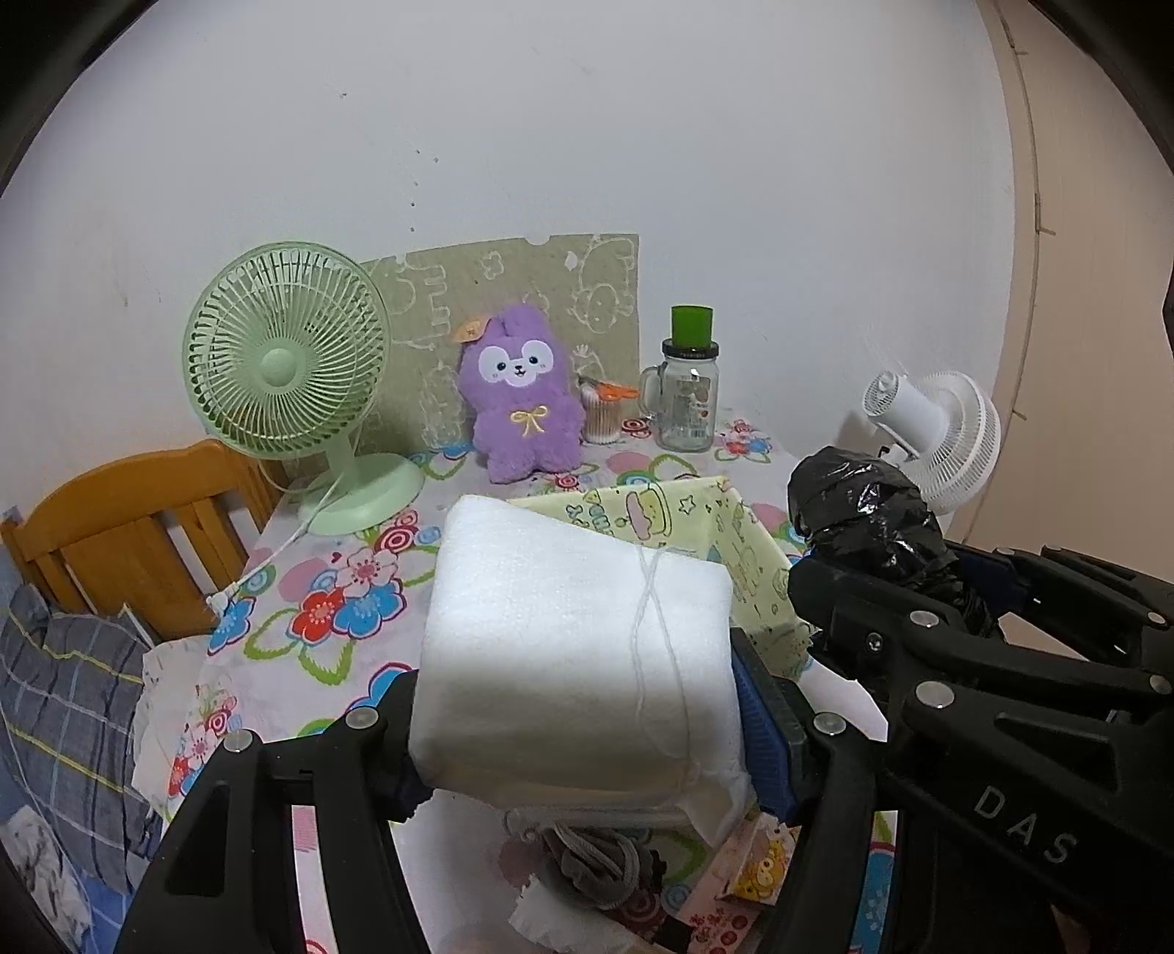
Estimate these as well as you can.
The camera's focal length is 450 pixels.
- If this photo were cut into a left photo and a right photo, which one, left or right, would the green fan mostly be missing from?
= right
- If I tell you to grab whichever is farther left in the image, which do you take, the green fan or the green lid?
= the green fan
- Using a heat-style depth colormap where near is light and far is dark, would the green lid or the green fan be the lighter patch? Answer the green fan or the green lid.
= the green fan
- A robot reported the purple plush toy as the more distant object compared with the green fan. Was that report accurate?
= yes
